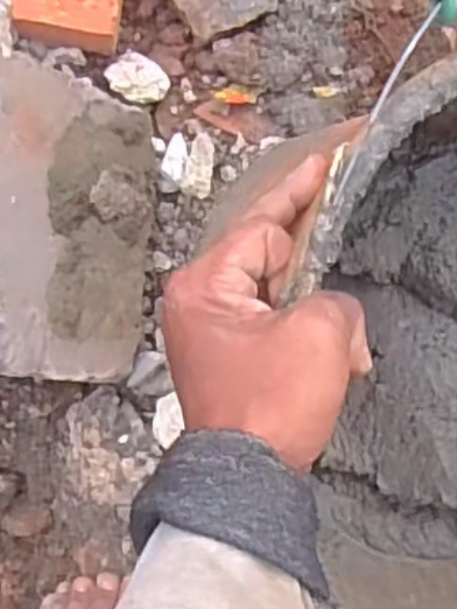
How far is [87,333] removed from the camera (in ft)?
1.815

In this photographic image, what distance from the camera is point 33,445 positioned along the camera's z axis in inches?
25.04

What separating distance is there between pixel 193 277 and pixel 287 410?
65 mm

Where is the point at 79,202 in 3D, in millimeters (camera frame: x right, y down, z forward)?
(-99, -68, 526)

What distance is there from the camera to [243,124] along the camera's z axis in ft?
2.019

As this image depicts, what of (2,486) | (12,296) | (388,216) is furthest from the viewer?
(2,486)

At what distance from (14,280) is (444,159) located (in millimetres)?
269

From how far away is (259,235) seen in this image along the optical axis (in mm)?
323

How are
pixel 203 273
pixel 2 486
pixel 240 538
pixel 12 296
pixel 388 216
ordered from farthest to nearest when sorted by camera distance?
1. pixel 2 486
2. pixel 12 296
3. pixel 388 216
4. pixel 203 273
5. pixel 240 538

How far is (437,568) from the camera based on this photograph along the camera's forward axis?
471 mm

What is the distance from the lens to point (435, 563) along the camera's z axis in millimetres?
474

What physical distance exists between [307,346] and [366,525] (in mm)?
219

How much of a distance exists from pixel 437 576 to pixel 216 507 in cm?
24.4

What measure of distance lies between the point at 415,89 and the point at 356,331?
0.101 meters

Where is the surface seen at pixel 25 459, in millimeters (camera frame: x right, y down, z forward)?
(-161, 123, 635)

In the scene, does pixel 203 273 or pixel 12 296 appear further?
pixel 12 296

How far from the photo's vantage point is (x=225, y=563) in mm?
270

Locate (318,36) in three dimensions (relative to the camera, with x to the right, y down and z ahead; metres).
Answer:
(0.070, -0.208, 0.611)

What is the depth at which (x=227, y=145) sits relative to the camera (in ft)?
2.019

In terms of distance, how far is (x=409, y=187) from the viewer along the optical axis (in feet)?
1.460

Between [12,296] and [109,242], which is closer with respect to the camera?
[12,296]

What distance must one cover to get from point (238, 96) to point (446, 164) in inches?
8.74

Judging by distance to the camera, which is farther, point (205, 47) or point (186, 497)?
point (205, 47)
